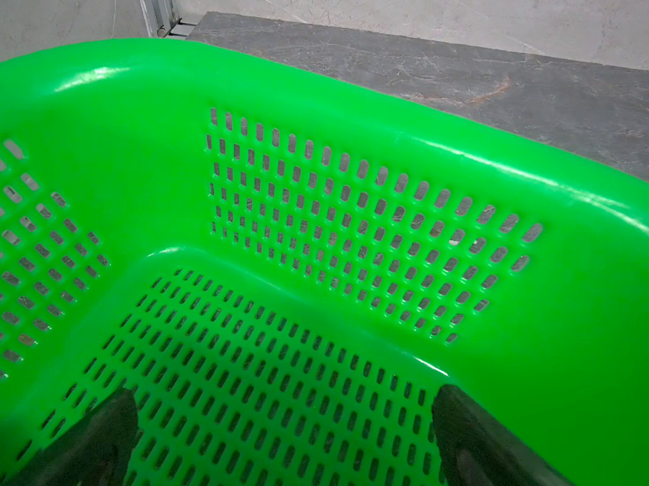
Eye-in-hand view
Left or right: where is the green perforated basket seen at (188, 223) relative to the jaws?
Left.
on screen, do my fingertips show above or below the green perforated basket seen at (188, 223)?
In the 2D image, the fingertips are below the green perforated basket seen at (188, 223).
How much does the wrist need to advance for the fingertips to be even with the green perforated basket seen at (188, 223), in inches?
Around 3.8 inches to go.
